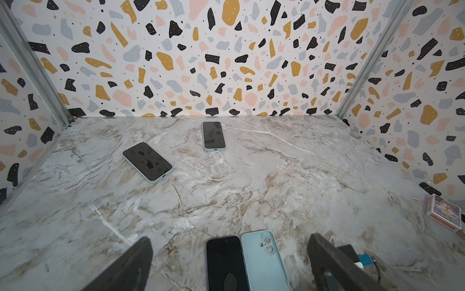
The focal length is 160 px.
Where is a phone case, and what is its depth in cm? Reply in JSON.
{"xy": [267, 275], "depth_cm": 31.1}
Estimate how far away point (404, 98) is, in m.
0.616
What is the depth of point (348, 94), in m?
0.793
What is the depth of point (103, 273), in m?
0.068
